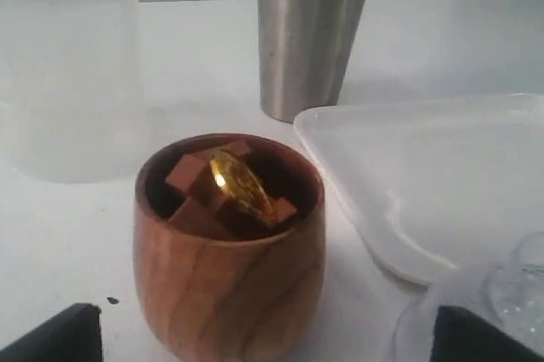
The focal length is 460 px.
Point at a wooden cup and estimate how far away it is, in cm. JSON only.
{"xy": [230, 304], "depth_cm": 15.0}
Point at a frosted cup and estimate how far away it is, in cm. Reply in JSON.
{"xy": [58, 61], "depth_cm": 24.3}
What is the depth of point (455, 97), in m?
0.393
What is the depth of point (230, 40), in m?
0.506
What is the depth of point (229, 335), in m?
0.157
